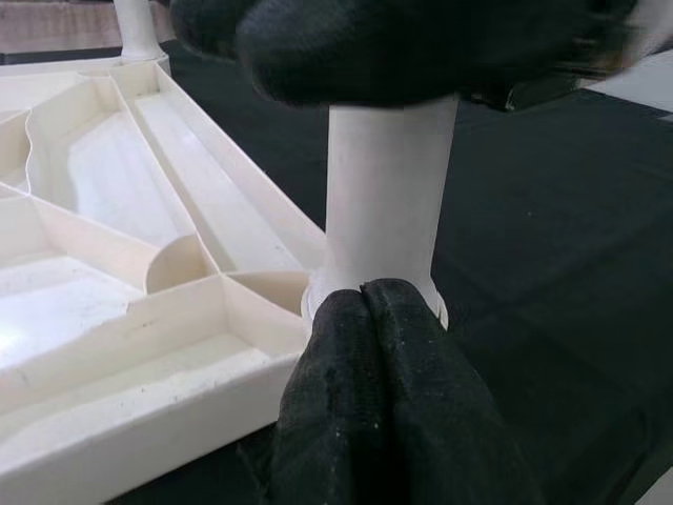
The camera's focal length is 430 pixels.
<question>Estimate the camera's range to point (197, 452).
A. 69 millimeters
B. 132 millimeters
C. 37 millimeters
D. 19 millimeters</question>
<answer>B</answer>
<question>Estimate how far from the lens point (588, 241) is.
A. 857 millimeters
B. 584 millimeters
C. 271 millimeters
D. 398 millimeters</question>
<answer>C</answer>
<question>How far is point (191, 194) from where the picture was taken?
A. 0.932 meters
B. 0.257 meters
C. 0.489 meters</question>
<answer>B</answer>
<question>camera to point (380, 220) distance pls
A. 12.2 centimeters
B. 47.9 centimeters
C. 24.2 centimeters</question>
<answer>A</answer>
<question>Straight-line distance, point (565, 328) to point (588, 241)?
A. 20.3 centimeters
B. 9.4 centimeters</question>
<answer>B</answer>
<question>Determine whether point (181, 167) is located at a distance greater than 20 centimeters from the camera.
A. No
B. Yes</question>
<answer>B</answer>
